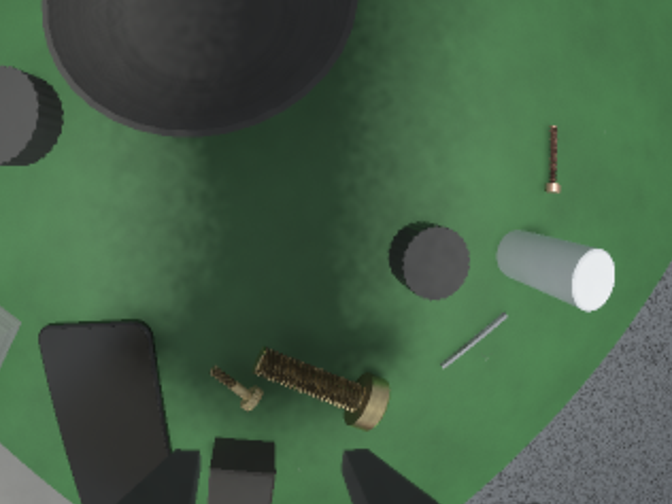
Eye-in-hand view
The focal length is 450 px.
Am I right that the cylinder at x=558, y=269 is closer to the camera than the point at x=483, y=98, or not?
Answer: Yes
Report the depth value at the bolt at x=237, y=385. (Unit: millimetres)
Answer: 229 millimeters
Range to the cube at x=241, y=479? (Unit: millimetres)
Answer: 212 millimeters
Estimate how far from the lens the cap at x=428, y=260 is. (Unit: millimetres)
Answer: 218 millimeters
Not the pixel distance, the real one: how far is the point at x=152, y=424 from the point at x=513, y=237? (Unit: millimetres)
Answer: 227 millimeters
